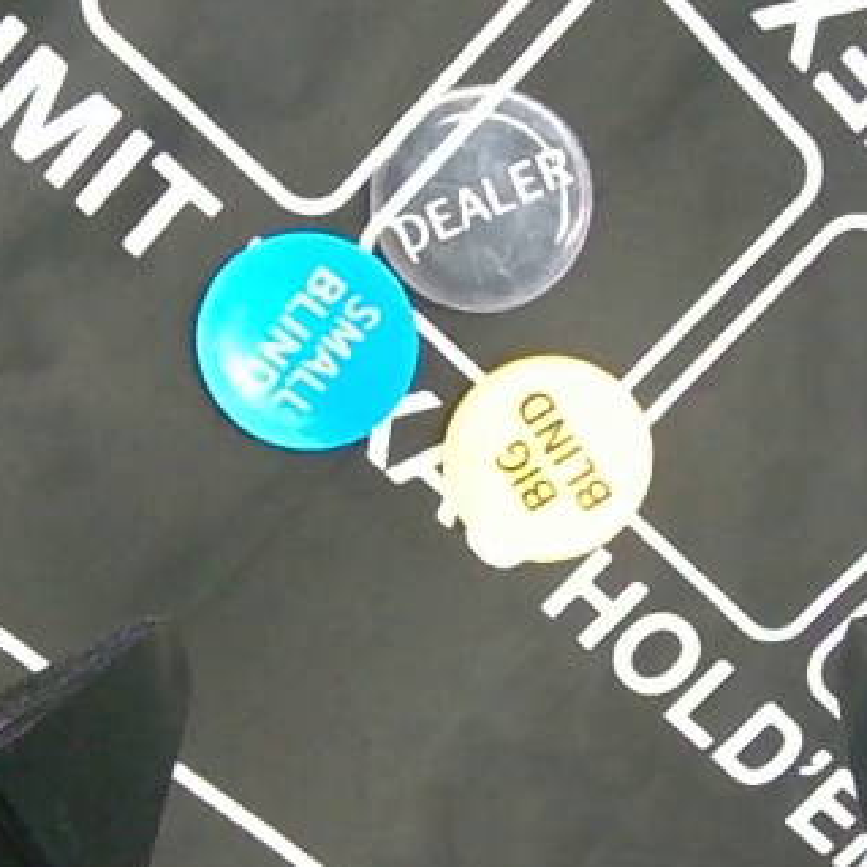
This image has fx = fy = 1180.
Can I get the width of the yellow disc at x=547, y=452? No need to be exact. 5 centimetres
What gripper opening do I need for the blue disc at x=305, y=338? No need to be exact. 5 centimetres
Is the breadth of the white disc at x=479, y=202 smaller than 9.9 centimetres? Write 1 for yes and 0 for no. 1
